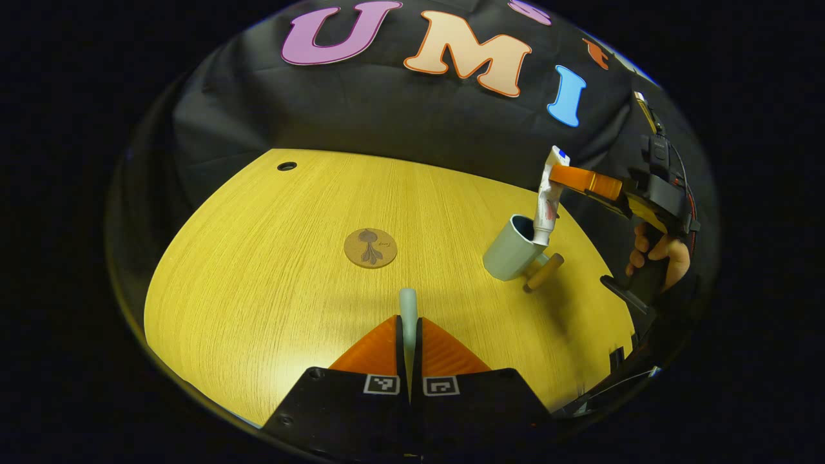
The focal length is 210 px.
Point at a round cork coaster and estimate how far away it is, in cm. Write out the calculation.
Location: (370, 249)
Opposite edges: (344, 248), (396, 248)
Size in the image = 396 - 344 = 52 px
Actual size ≈ 7.8 cm
Distance = focal length · actual size / size in the image = 210 · 7.8 / 52 = 31.5 cm
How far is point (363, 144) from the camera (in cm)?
52.2
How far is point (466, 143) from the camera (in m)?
0.542
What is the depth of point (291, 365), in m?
0.153
